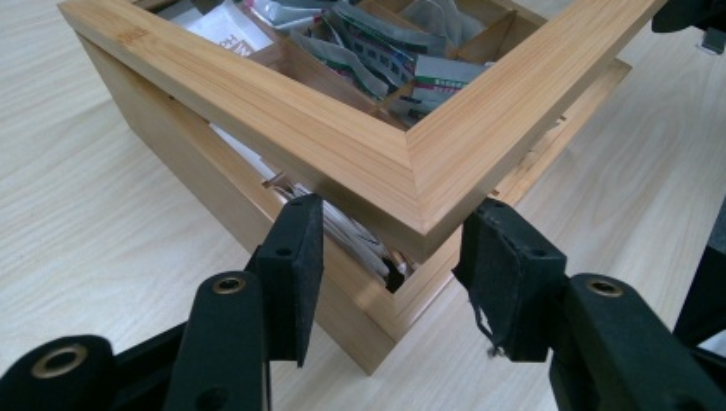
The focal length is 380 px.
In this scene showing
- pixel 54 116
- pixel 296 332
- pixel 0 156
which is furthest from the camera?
pixel 54 116

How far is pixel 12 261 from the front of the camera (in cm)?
20.1

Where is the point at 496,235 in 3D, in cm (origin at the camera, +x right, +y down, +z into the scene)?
(2.9, 0.7, 8.1)

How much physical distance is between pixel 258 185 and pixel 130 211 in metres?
0.120

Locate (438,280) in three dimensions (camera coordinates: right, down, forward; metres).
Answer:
(0.028, 0.028, 0.140)

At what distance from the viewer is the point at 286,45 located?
0.208 meters

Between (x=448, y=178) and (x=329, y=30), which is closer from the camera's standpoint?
(x=448, y=178)

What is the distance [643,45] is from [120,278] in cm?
49.6

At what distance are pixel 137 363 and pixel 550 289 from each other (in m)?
0.075

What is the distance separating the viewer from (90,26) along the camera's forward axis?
0.580ft

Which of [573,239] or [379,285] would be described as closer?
[379,285]

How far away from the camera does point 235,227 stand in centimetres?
20.0

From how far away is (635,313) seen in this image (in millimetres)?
61

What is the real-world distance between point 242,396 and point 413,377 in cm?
16.0

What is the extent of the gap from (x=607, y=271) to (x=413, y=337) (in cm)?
13.3

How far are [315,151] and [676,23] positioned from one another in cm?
20.9

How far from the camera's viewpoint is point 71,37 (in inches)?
11.96

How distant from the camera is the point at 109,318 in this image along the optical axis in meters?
0.190

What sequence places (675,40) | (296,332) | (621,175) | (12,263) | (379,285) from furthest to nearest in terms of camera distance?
(675,40)
(621,175)
(12,263)
(379,285)
(296,332)

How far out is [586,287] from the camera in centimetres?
6.7

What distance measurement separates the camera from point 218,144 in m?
0.163

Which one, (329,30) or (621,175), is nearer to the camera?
(329,30)

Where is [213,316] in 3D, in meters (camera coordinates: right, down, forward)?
(-0.025, 0.018, 0.062)
